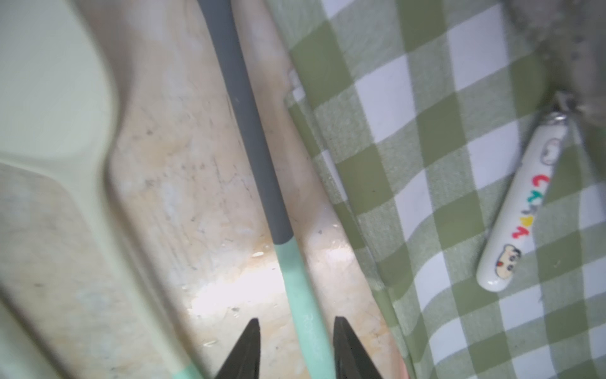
Question: Does the spatula @ 57,90 sit on the left-hand side of the gripper in this picture?
a. No
b. Yes
Answer: b. Yes

Question: Moving forward 90 millimetres along where it's aimed, does the hand stay short of the spatula @ 57,90?
a. No
b. Yes
Answer: a. No

Question: Which way in the onboard image, up or down, gets the tool pointing at the spatula @ 57,90?
a. down
b. up
Answer: b. up

